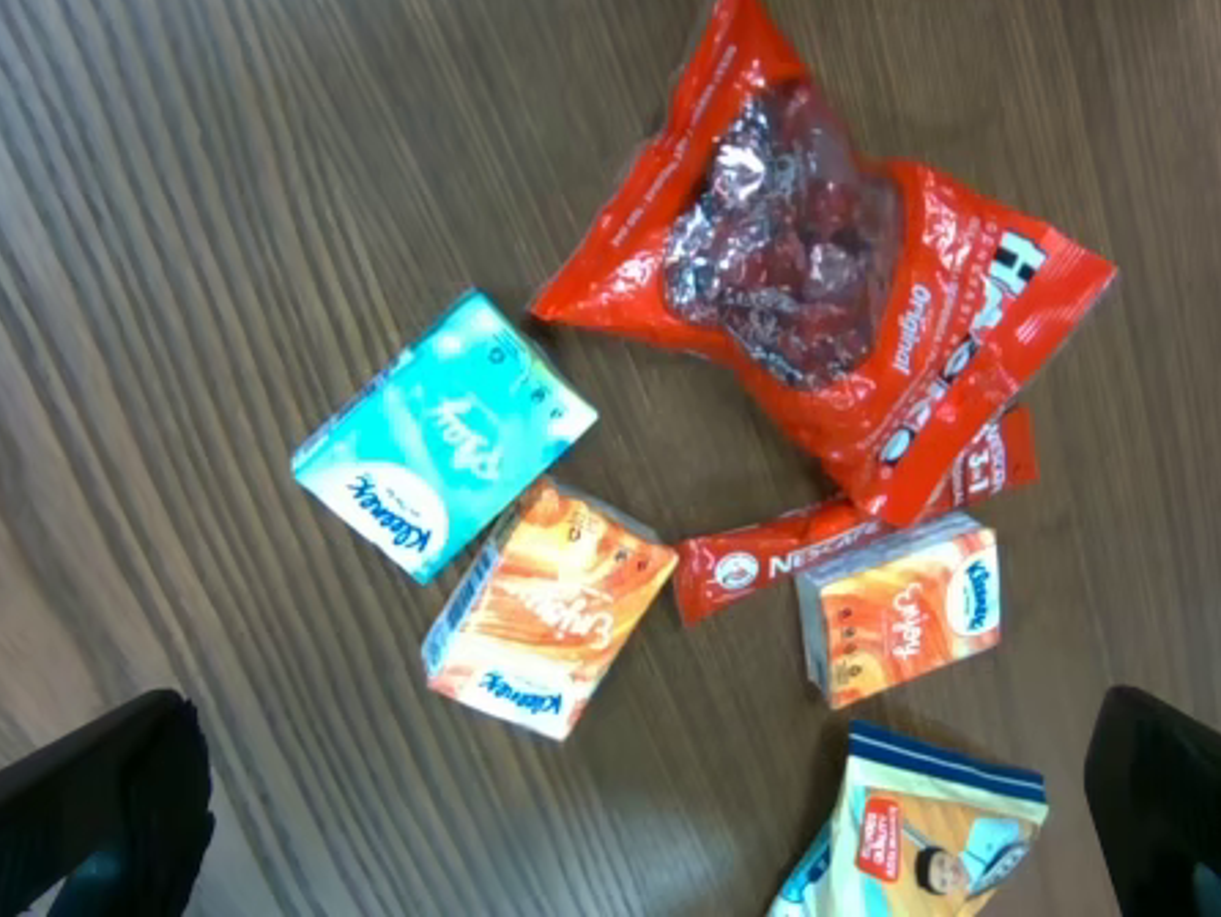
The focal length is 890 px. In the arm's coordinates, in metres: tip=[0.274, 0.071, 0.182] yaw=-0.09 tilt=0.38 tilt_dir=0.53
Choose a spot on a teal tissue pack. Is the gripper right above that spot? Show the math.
Teal tissue pack: pixel (461, 422)
Spot straight below the gripper: (462, 407)
Offset right in the image ≈ -0.001 m
Offset up in the image ≈ -0.004 m
Image right, in the arm's axes = (cos(yaw), sin(yaw)) = (cos(-0.09), sin(-0.09)) = (0.996, -0.090)
Image up, in the arm's axes = (-sin(yaw), cos(yaw)) = (0.090, 0.996)
Move = offset right · image right + offset up · image up = -0.001 · (0.996, -0.090) + (-0.004) · (0.090, 0.996) = (-0.001, -0.004) m
New position = tip + move = (0.274, 0.071) + (-0.001, -0.004) = (0.273, 0.067) m
Length of the move = √((-0.001)² + (-0.004)²) = 0.004 m
Lined up (within 0.02 m)? 0.004 < 0.02, so yes
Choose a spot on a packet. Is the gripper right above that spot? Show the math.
Packet: pixel (565, 578)
Spot straight below the gripper: (462, 407)
Offset right in the image ≈ 0.029 m
Offset up in the image ≈ -0.057 m
Image right, in the arm's axes = (cos(yaw), sin(yaw)) = (cos(-0.09), sin(-0.09)) = (0.996, -0.090)
Image up, in the arm's axes = (-sin(yaw), cos(yaw)) = (0.090, 0.996)
Move = offset right · image right + offset up · image up = 0.029 · (0.996, -0.090) + (-0.057) · (0.090, 0.996) = (0.024, -0.059) m
New position = tip + move = (0.274, 0.071) + (0.024, -0.059) = (0.298, 0.012) m
Length of the move = √(0.024² + (-0.059)²) = 0.064 m
Lined up (within 0.02 m)? 0.064 ≥ 0.02, so no
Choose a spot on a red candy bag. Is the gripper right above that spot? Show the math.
Red candy bag: pixel (800, 261)
Spot straight below the gripper: (462, 407)
Offset right in the image ≈ 0.100 m
Offset up in the image ≈ 0.041 m
Image right, in the arm's axes = (cos(yaw), sin(yaw)) = (cos(-0.09), sin(-0.09)) = (0.996, -0.090)
Image up, in the arm's axes = (-sin(yaw), cos(yaw)) = (0.090, 0.996)
Move = offset right · image right + offset up · image up = 0.100 · (0.996, -0.090) + 0.041 · (0.090, 0.996) = (0.103, 0.032) m
New position = tip + move = (0.274, 0.071) + (0.103, 0.032) = (0.377, 0.103) m
Length of the move = √(0.103² + 0.032²) = 0.108 m
Lined up (within 0.02 m)? 0.108 ≥ 0.02, so no
